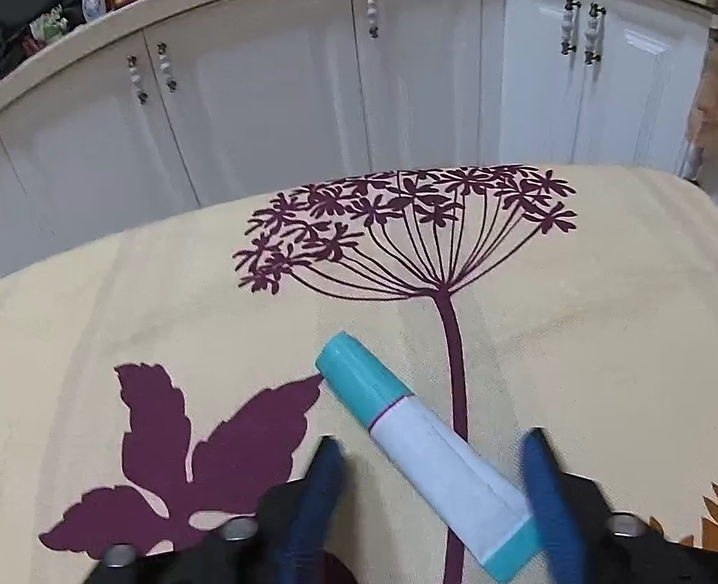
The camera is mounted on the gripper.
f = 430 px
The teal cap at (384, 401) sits 12.0 centimeters from the camera.
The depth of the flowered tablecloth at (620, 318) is 13.9 centimeters.
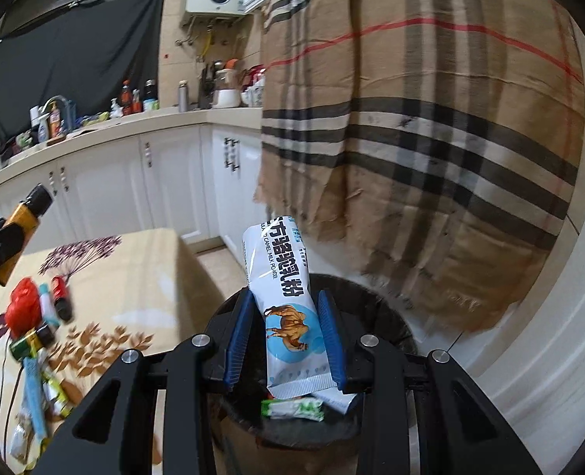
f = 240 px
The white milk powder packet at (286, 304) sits 11.0 centimeters from the camera.
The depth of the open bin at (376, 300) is 34.5 centimeters.
